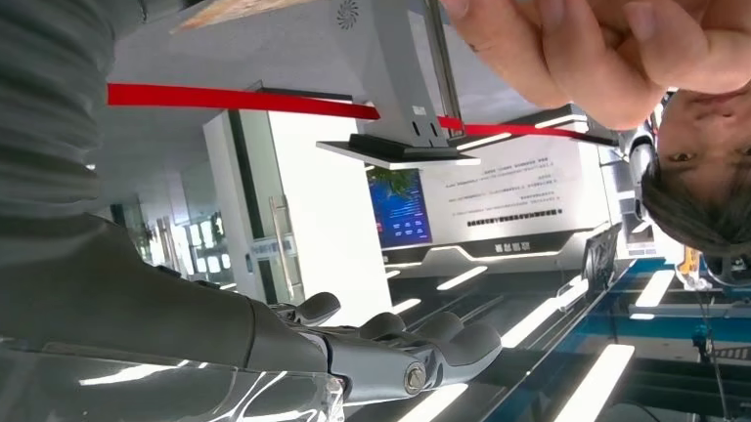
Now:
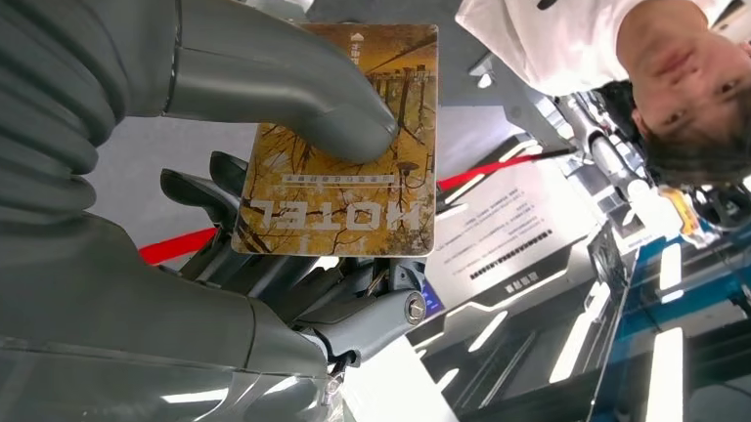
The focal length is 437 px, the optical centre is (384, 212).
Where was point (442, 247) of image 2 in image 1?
[452, 185]
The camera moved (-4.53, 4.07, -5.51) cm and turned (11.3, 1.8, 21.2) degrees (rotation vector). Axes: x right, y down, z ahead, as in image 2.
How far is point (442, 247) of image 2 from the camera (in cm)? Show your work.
Same point in image 1: (452, 185)
Lens distortion: small
With the camera's turn undone = (452, 185) rotated by (-11.3, -1.8, -21.2) degrees = (440, 249)
Disparity in x = 440 - 442 = -2 px, too small to triangulate
Estimated depth ≈ 863.0 cm
